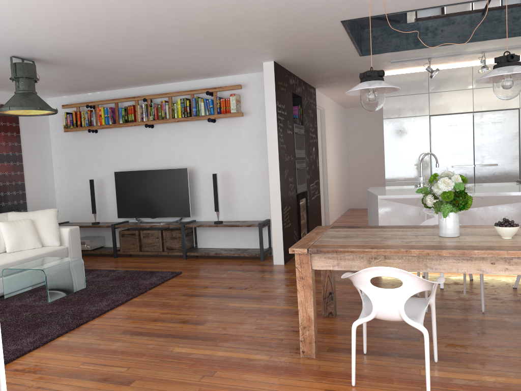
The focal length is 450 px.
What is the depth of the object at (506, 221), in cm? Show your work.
Edge pixels: (494, 224), (519, 224)
Physical size ≈ 16.0 cm
Size in pixels = 519 − 494 = 25 px
Distance from the camera = focal length × physical size / size in pixels = 450 × 16.0 / 25 = 288.0 cm
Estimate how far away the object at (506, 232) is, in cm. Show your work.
Edge pixels: (494, 228), (519, 227)
Physical size ≈ 15.8 cm
Size in pixels = √((519 − 494)² + (228 − 227)²) = 25 px
Distance from the camera = focal length × physical size / size in pixels = 450 × 15.8 / 25 = 284.4 cm
